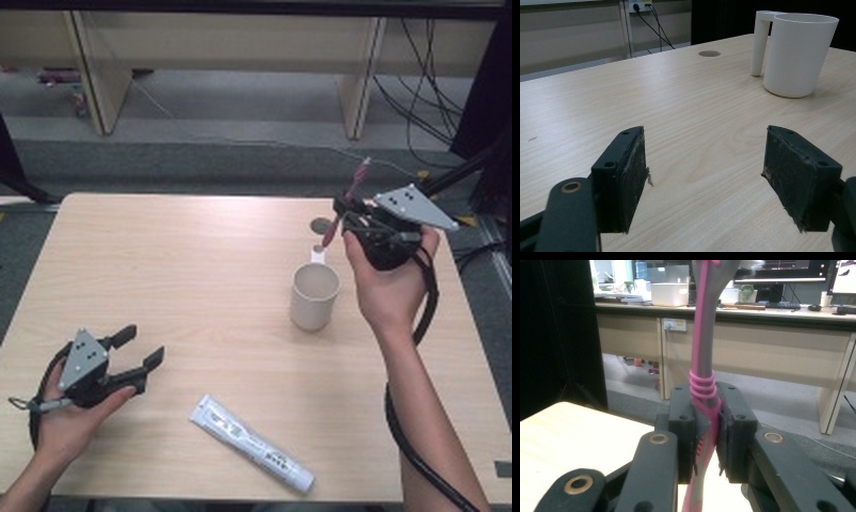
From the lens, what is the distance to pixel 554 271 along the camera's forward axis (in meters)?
1.212

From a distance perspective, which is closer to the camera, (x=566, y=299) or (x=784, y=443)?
(x=784, y=443)

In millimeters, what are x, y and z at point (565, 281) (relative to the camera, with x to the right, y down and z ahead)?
(-660, -560, 1220)

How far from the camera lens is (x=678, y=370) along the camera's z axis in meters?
1.740

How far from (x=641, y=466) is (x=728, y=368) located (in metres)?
1.517

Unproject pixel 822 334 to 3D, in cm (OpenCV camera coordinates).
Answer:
(71.5, -27.6, 124.8)

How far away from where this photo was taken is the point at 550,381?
1398mm

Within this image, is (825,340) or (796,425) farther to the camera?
(796,425)

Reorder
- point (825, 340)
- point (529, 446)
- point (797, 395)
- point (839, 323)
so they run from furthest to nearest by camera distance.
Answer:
1. point (797, 395)
2. point (825, 340)
3. point (839, 323)
4. point (529, 446)

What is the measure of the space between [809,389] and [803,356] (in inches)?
31.87

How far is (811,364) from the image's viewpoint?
1.336 meters

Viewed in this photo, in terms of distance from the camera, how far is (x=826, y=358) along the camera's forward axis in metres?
1.292

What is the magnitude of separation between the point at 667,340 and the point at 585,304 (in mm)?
582

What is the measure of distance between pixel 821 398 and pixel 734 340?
31.82 inches

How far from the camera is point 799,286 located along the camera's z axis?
164.8 cm

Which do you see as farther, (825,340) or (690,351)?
(690,351)

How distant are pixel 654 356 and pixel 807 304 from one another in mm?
1151

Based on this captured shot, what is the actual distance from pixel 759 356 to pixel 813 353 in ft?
0.941

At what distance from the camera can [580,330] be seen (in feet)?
4.267

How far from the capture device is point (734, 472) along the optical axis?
80 millimetres

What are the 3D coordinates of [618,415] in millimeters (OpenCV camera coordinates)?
(-513, 217, 1701)

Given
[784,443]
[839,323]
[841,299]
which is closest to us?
[784,443]

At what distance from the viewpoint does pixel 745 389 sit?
2.023 m
